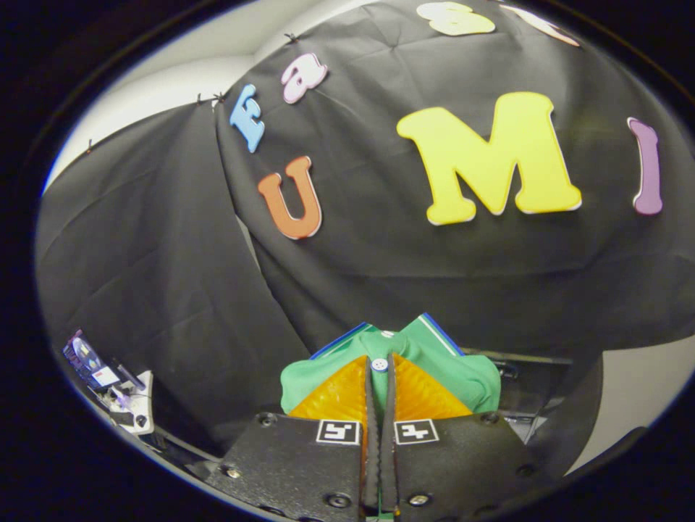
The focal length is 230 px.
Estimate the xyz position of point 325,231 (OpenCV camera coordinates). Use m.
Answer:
(-0.073, -0.108, 0.751)

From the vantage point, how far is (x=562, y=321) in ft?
1.328

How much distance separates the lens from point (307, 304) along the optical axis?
1.034 m

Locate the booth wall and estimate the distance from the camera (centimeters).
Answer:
(384, 283), 71.2 centimeters

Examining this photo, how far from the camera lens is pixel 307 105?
56.2 centimetres

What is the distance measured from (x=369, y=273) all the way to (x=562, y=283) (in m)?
0.564

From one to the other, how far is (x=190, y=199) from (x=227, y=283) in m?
0.448

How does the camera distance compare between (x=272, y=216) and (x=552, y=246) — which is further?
(x=272, y=216)

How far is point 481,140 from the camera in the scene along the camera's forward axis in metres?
0.356

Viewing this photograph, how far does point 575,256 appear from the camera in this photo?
333 millimetres

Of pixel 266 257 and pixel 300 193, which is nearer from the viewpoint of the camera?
pixel 300 193

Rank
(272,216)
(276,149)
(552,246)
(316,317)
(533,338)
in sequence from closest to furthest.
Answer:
(552,246) → (533,338) → (276,149) → (272,216) → (316,317)

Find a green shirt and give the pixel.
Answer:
(452, 367)

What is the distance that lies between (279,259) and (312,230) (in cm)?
23.9

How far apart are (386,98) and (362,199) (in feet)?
1.067

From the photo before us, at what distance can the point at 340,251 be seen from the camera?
2.472 ft

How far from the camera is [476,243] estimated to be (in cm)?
48.3

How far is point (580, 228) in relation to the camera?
0.302 meters

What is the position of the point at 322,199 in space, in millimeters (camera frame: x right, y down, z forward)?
(-81, -217, 695)
